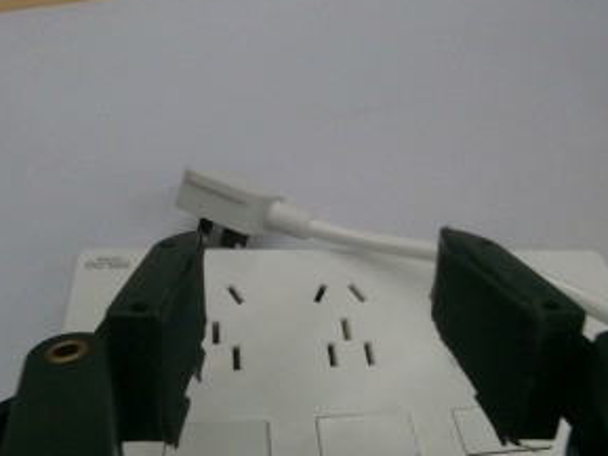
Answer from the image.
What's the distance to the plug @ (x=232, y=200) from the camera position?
That's 0.168 meters.

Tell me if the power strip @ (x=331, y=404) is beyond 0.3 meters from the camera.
No

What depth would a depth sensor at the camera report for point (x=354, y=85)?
Estimated at 0.297 meters.

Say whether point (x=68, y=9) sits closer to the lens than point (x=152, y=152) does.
No

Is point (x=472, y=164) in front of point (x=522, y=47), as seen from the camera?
Yes

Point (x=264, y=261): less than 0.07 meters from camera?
No

